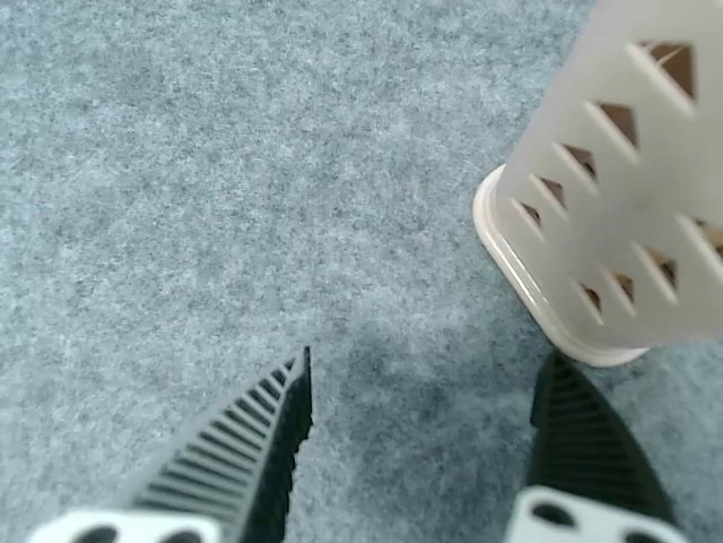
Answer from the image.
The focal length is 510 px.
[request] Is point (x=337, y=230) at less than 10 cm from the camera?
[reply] No
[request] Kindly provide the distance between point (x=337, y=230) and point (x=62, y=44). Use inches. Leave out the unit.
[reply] 4.2
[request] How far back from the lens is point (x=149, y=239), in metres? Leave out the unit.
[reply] 0.148
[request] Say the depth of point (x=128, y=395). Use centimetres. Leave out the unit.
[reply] 13.9
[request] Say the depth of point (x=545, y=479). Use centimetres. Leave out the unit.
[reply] 8.0
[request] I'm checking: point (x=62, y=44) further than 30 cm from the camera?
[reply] No
